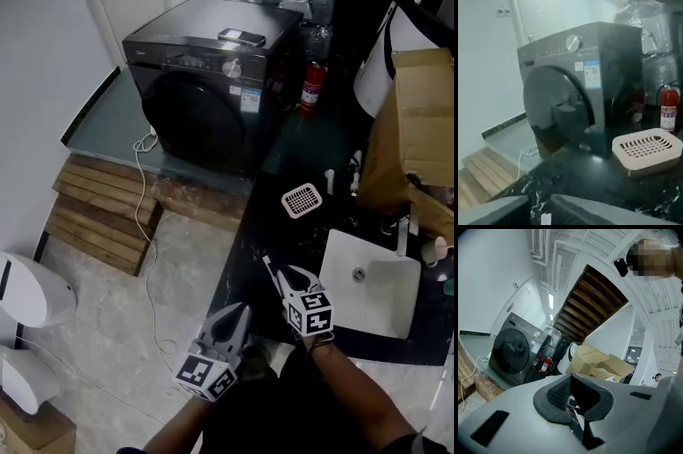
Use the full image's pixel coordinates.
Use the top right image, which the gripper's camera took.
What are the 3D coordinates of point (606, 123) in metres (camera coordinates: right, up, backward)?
(0.153, -0.046, -0.669)

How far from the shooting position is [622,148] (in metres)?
0.299

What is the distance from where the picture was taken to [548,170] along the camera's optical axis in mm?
285

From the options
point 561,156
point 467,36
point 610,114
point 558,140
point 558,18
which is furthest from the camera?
point 558,18

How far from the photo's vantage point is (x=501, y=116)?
1906 millimetres

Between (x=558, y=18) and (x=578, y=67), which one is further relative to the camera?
(x=558, y=18)

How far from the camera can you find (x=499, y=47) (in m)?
1.778

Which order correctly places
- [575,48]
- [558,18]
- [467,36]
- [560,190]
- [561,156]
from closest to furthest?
[560,190] → [561,156] → [575,48] → [467,36] → [558,18]

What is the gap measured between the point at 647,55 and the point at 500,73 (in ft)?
5.351

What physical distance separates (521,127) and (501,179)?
31.31 inches

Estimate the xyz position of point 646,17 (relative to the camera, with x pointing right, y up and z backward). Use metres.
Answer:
(0.624, 0.754, -1.129)

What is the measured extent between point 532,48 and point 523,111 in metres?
1.488

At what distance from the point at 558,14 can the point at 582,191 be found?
2931mm

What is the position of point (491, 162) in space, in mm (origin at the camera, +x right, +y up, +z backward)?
(-826, -544, -1484)

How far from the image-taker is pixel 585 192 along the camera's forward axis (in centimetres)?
22.9

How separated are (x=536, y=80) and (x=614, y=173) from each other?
64.8cm

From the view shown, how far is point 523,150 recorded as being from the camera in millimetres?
1434

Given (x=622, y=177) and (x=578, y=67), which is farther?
(x=578, y=67)

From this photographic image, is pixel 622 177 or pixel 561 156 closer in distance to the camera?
pixel 622 177

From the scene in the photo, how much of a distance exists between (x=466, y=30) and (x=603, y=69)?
1.724 meters

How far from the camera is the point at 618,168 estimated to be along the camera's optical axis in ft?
0.886

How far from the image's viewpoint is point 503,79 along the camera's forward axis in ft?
6.152

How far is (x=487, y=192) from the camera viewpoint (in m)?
1.164
